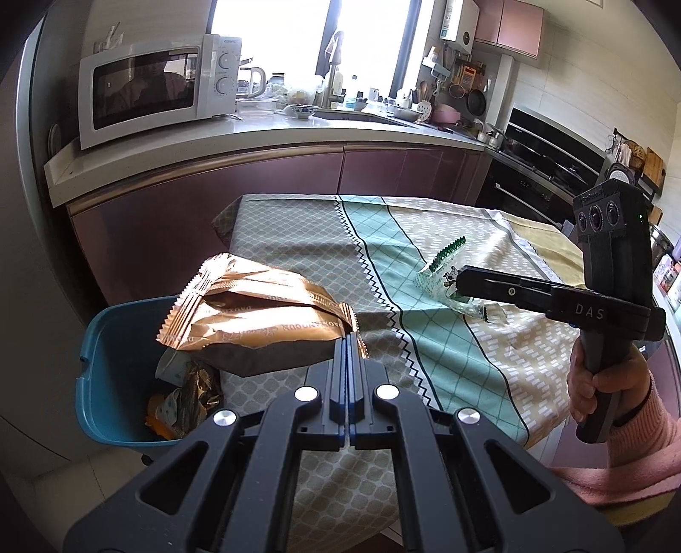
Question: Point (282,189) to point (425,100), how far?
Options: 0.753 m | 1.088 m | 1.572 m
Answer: 1.572 m

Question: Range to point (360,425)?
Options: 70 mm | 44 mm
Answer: 70 mm

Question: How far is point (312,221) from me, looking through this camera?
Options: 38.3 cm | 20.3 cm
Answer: 38.3 cm

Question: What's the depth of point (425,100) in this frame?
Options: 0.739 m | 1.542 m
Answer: 1.542 m

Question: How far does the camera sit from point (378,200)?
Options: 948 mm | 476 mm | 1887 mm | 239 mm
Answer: 476 mm

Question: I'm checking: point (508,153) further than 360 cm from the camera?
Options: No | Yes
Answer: No

